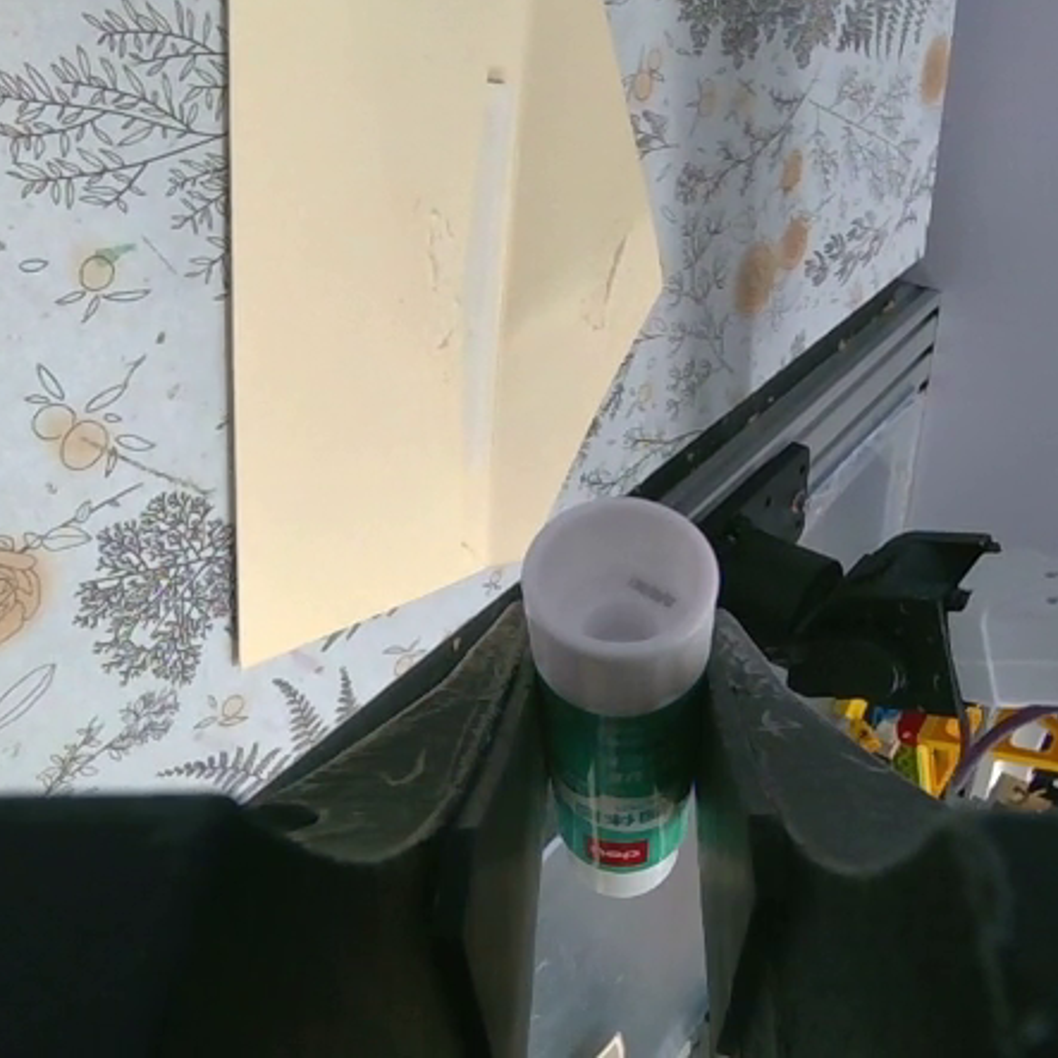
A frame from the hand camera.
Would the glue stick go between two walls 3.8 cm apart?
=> Yes.
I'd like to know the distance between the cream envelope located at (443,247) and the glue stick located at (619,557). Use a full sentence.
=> The real-world distance between the cream envelope located at (443,247) and the glue stick located at (619,557) is approximately 24.1 cm.
